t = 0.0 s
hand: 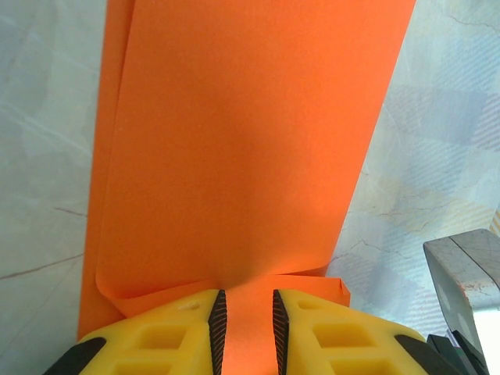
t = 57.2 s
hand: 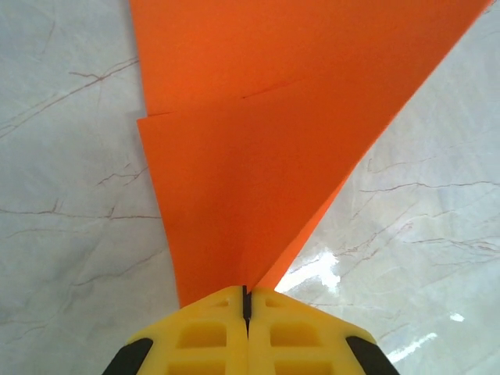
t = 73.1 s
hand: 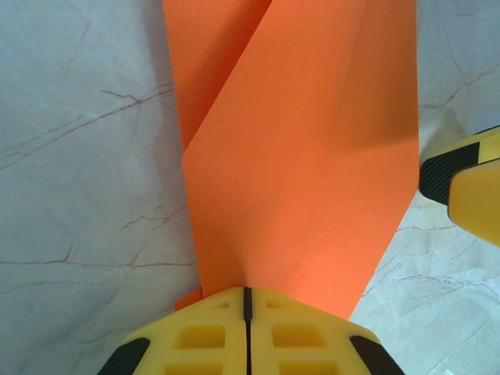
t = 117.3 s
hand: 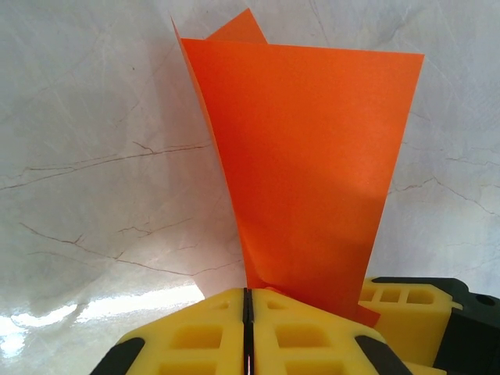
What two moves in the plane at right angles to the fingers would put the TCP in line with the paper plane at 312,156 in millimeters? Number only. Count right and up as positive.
[23, 34]

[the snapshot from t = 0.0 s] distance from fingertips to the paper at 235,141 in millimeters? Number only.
49

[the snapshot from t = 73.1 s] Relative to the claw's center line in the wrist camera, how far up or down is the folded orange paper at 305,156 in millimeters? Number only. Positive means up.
40

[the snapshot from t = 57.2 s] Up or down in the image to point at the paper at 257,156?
up

